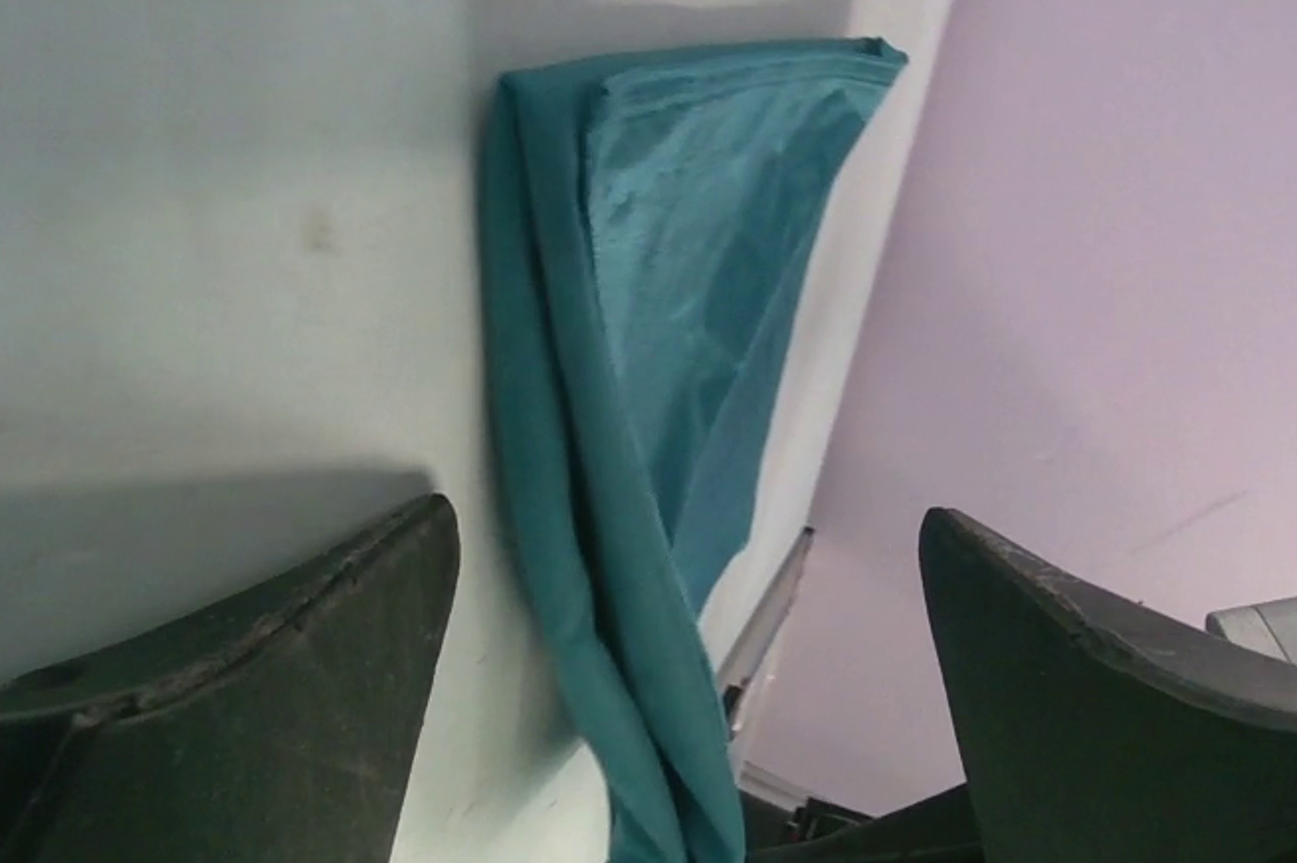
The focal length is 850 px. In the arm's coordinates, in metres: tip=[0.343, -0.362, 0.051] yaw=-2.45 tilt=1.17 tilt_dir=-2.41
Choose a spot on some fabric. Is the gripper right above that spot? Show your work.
Fabric: at (660, 153)
Spot straight below the gripper: (513, 468)
Error right in the picture ≈ 0.067 m
Error up in the picture ≈ 0.029 m
Picture right, in the arm's axes = (cos(yaw), sin(yaw)) = (cos(-2.45), sin(-2.45)) = (-0.770, -0.638)
Picture up, in the arm's axes = (-sin(yaw), cos(yaw)) = (0.638, -0.770)
Move = error right × picture right + error up × picture up = 0.067 × (-0.770, -0.638) + 0.029 × (0.638, -0.770) = (-0.033, -0.065) m
New position = tip + move = (0.343, -0.362) + (-0.033, -0.065) = (0.310, -0.427) m
Distance to move = √((-0.033)² + (-0.065)²) = 0.073 m
Lined up (within 0.02 m)? 0.073 ≥ 0.02, so no
